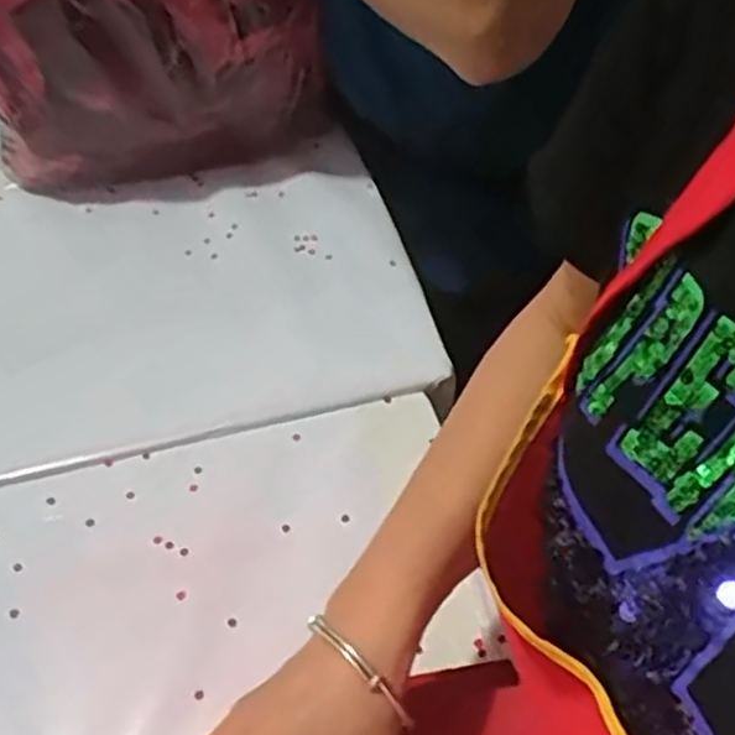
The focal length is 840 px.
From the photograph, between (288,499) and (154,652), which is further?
(288,499)

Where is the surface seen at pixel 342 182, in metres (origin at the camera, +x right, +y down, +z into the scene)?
(-0.021, -0.157, 0.737)

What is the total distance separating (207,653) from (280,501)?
0.104 meters

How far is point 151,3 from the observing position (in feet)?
2.121

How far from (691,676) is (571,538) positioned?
0.163 ft

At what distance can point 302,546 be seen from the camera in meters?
0.511

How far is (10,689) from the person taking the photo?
1.492 feet

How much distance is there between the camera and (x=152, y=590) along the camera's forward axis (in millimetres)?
496

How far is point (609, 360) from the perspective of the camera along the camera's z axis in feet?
0.760

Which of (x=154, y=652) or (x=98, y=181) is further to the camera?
(x=98, y=181)

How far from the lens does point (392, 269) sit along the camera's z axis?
662 millimetres

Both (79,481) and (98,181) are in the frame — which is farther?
(98,181)

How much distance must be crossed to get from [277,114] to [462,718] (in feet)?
1.674

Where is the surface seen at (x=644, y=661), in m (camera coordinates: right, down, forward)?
(0.067, 0.072, 0.199)

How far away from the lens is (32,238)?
27.17 inches

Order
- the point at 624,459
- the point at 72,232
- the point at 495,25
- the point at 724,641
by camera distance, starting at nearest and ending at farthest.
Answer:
the point at 724,641, the point at 624,459, the point at 495,25, the point at 72,232

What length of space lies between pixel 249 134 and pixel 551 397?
518 mm

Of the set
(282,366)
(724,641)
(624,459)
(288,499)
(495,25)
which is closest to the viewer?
(724,641)

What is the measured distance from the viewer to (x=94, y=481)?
0.545 meters

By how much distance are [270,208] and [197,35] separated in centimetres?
14.2

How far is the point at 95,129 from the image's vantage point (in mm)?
681

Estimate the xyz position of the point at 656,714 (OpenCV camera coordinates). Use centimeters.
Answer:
(6.9, 8.3, 19.4)
